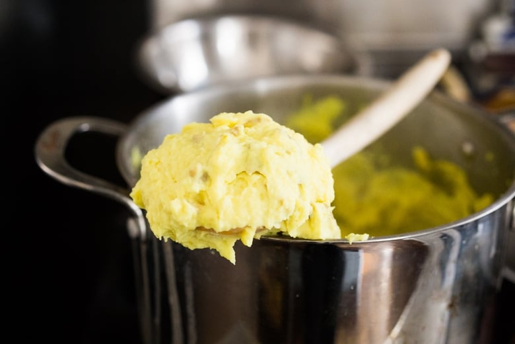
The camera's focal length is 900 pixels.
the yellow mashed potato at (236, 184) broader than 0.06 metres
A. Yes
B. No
A.

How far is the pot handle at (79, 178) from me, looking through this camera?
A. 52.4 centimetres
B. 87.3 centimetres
A.

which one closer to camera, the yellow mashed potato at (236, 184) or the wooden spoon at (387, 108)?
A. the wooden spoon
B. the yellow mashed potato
B.

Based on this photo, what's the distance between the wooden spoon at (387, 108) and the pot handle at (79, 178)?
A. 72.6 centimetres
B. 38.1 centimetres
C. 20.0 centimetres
C.

